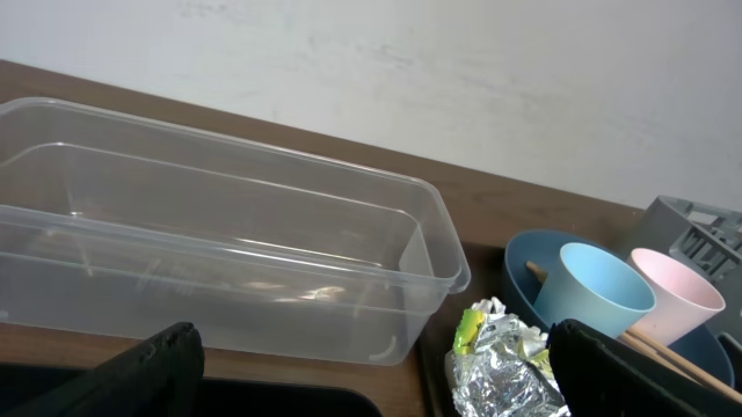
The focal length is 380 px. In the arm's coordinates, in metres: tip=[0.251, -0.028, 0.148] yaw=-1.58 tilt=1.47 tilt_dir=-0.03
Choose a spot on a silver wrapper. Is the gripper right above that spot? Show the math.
Silver wrapper: at (506, 386)
Going straight down, the gripper lands: below the picture
Error right in the picture: about 0.122 m
Error up in the picture: about 0.079 m
Picture right, in the arm's axes = (cos(yaw), sin(yaw)) = (cos(-1.58), sin(-1.58)) = (-0.009, -1.000)
Picture up, in the arm's axes = (-sin(yaw), cos(yaw)) = (1.000, -0.009)
Move = error right * picture right + error up * picture up = 0.122 * (-0.009, -1.000) + 0.079 * (1.000, -0.009) = (0.078, -0.123) m
Goal = tip + move = (0.251, -0.028) + (0.078, -0.123) = (0.329, -0.151) m
Distance to move = sqrt(0.078^2 + (-0.123)^2) = 0.146 m
Lined up (within 0.02 m)? 0.146 >= 0.02, so no
